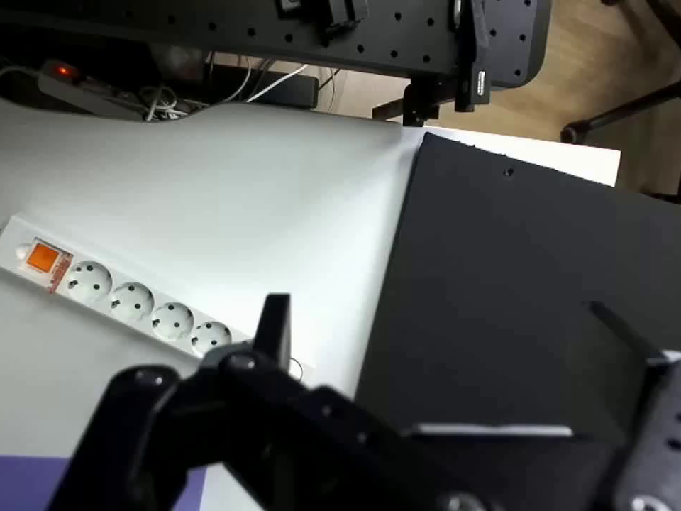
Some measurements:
- Who is nearer to the camera, the spot at (547, 144) or the spot at (673, 326)?
= spot at (547, 144)
- Who is nearer to the camera, the spot at (396, 388) or the spot at (26, 292)?
= spot at (26, 292)
- Who is nearer to the camera, the spot at (104, 96) or the spot at (251, 329)?
= spot at (251, 329)
- From where this photo was taken, how far away is the spot at (536, 218) (inches)? Number only.
= 24.9
- What's the as-the-crow-flies distance from the spot at (536, 218) to the spot at (547, 144) (inches)? Number only.
= 3.5
- The spot at (673, 326) and the spot at (104, 96): distance (inches)? Number only.
= 43.7
- Compute the norm of the vector from the spot at (251, 329) to the spot at (26, 292). Report lengths in inches. Number only.
= 8.7
